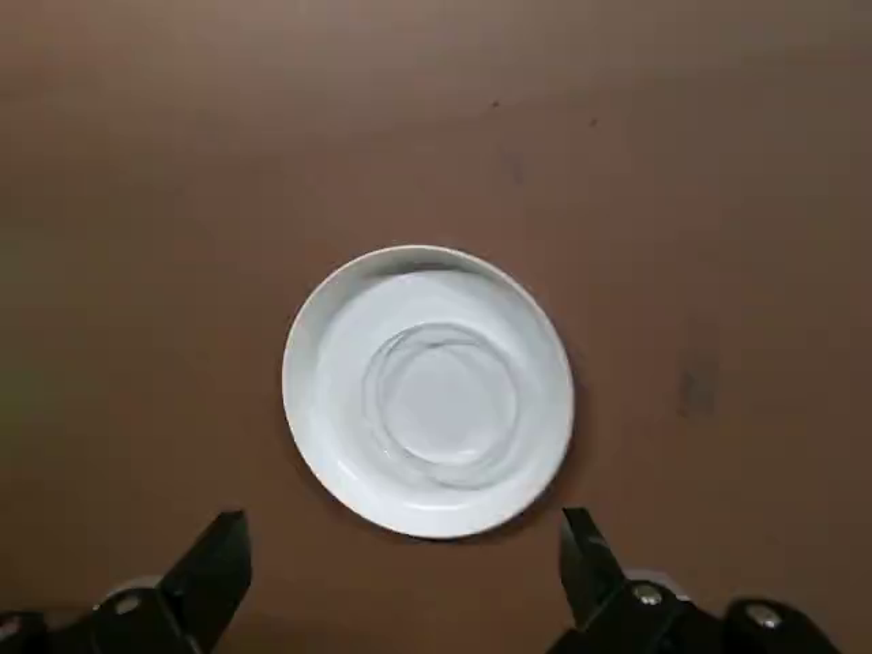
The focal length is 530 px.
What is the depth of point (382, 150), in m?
0.323
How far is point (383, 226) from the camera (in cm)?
33.0
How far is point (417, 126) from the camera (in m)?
0.315
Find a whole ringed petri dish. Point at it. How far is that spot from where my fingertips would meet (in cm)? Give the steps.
Where the fingertips would meet: pixel (408, 514), depth: about 15.6 cm
Whole ringed petri dish: pixel (428, 390), depth: about 33.8 cm
Forward = object depth - fingertip depth = 33.8 - 15.6 = 18.2 cm
Right of the fingertips: about 0.3 cm
Down from the fingertips: about -1.6 cm
Total distance = sqrt(forward^2 + right^2 + down^2) = sqrt(18.2^2 + 0.3^2 + (-1.6)^2) = 18.3 cm
